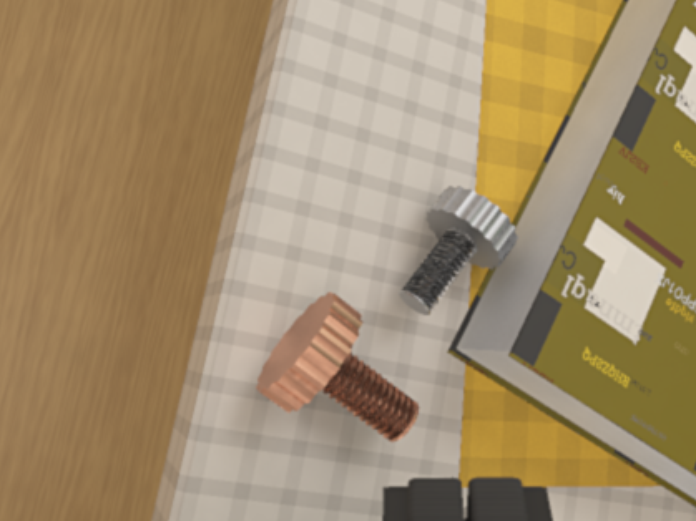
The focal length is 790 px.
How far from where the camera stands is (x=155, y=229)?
0.940 meters

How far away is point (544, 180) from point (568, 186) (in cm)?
1.7

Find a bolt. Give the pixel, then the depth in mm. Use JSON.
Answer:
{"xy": [459, 243], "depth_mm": 204}

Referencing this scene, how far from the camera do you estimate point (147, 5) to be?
95.7 cm

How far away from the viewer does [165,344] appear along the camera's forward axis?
93.3 centimetres

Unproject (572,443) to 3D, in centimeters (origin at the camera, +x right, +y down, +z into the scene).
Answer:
(6.5, 5.4, 22.8)

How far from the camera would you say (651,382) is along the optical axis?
19.9cm

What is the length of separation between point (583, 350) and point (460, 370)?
0.125 ft

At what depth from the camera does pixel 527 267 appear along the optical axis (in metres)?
0.206

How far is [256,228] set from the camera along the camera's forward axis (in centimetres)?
20.3

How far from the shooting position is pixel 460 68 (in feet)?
0.742

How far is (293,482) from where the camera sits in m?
0.201

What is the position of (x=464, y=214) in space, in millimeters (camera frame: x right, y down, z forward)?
(29, -12, 199)

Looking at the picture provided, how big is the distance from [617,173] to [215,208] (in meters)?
0.798
